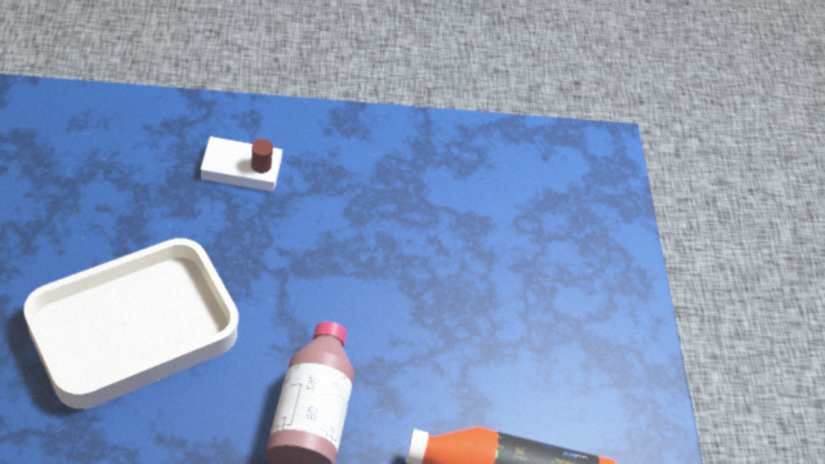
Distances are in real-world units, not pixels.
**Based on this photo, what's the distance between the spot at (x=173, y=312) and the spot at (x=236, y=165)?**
~0.183 meters

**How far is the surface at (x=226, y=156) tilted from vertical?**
~90 degrees

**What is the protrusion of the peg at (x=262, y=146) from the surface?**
~0.031 meters

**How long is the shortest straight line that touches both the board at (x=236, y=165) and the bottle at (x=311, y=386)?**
~0.186 meters

